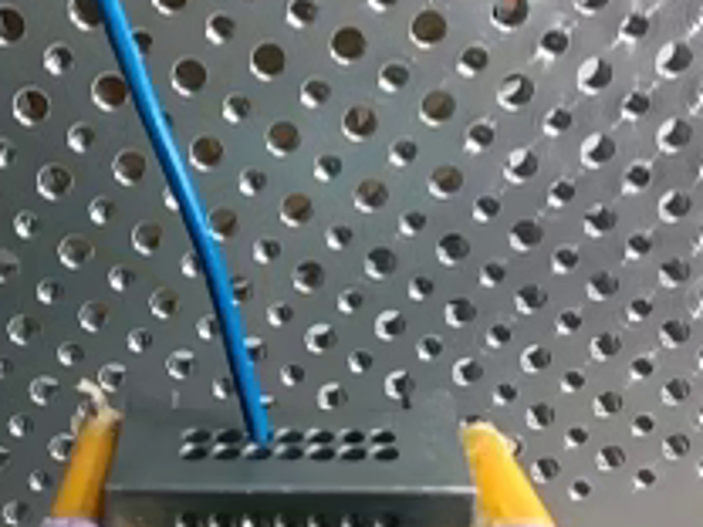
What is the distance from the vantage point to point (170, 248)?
254mm

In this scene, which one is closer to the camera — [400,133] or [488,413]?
[400,133]

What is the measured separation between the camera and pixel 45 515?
11.14 inches

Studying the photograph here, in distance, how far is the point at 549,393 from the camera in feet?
0.931

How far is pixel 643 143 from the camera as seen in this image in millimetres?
257

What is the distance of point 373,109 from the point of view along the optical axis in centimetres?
24.6

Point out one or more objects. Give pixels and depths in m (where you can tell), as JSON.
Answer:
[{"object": "perforated table", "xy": [653, 173], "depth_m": 0.261}, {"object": "dark connector", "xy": [285, 488]}, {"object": "blue cable", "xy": [174, 173]}]

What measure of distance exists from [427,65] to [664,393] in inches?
4.70

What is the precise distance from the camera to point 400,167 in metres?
0.253

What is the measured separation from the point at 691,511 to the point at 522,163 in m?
0.121

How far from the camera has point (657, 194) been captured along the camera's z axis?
263 mm

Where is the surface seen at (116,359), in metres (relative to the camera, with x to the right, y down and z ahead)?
(-0.062, 0.026, 0.265)

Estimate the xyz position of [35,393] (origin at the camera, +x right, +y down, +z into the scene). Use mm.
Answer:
(-85, 35, 269)

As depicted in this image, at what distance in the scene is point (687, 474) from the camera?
0.300 meters

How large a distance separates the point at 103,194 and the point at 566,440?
0.483ft

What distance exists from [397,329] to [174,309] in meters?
0.060
